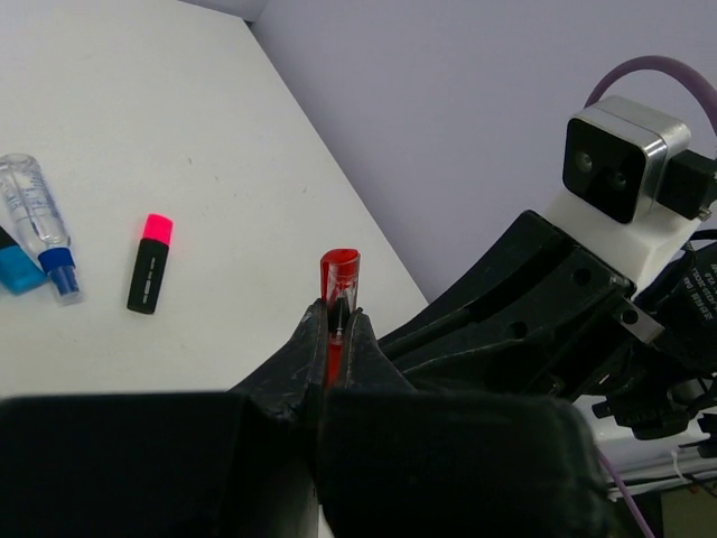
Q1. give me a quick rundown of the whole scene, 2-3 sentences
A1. A black gripper is holding a red pen-like item upright over a white table. On the table to the left are a black highlighter-style item with a pink cap, a clear bottle with a blue cap, and a blue and black item partly cut off by the edge. Another robot arm with a small camera mounted on it comes in from the right, in front of a plain pale wall.

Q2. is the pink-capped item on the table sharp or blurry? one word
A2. Sharp

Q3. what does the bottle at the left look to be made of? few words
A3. Clear plastic, blue cap

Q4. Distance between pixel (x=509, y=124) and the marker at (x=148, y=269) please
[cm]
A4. 52.1 centimetres

